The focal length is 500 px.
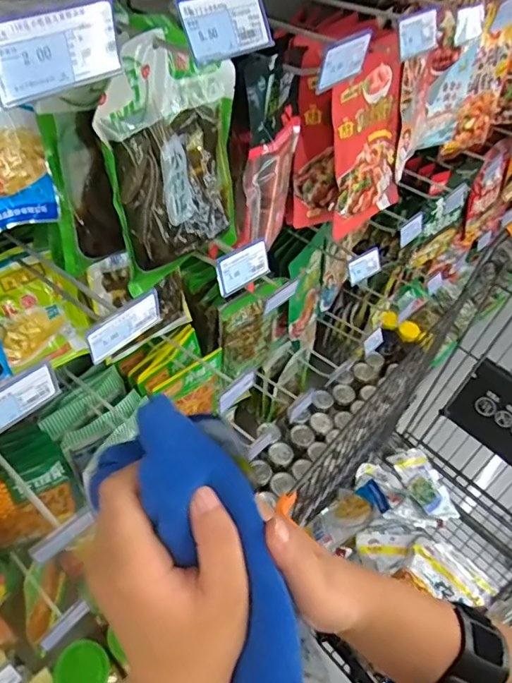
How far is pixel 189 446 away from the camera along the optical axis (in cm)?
23.9

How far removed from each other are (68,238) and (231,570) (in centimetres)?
41.3

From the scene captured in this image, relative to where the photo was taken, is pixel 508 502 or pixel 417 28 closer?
pixel 417 28

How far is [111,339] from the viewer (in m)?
0.466

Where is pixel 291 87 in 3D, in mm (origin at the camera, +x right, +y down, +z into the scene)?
(43, -307, 611)

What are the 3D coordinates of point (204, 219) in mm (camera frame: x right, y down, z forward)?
(-57, -136, 562)

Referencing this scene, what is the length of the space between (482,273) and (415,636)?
2.847 ft

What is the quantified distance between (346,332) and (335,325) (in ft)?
0.122

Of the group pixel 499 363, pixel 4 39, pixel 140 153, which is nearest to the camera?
pixel 4 39

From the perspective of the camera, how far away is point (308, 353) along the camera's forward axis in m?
1.285

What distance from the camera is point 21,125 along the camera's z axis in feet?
1.486

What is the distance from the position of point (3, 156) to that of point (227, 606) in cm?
42.4

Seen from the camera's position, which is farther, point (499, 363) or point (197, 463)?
point (499, 363)

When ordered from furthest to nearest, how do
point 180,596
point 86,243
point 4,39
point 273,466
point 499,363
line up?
1. point 273,466
2. point 499,363
3. point 86,243
4. point 4,39
5. point 180,596

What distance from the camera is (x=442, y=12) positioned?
0.721 m

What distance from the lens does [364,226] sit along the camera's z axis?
1.258 m

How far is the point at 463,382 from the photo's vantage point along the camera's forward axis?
1.059 metres

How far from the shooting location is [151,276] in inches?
22.25

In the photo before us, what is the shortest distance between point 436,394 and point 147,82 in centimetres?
89.6

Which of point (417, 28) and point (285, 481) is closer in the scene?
point (417, 28)

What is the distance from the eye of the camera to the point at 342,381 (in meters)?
1.510

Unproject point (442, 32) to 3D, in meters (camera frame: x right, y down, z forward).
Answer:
(0.277, -0.459, 0.749)

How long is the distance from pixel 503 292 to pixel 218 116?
72.4cm
